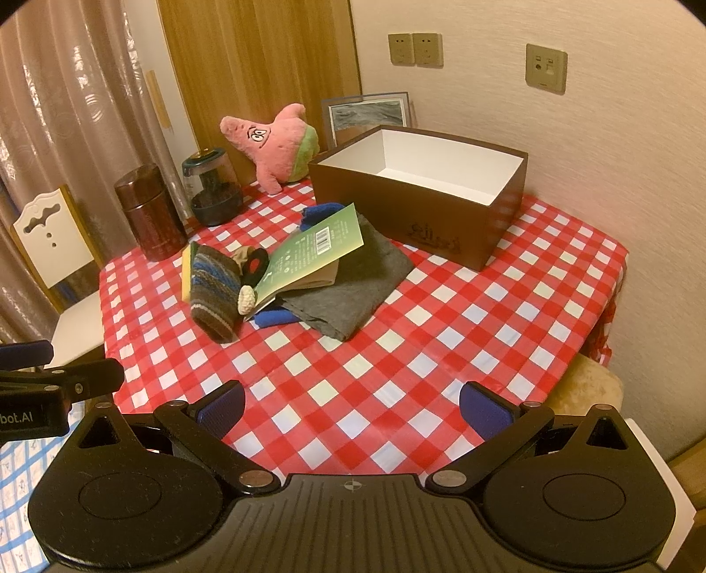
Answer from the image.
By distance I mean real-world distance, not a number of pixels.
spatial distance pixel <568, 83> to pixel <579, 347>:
467 millimeters
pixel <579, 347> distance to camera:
357 millimeters
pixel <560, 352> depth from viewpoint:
358 millimeters
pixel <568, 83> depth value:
394 millimeters
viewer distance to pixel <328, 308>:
439 millimeters
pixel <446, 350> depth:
395 millimeters
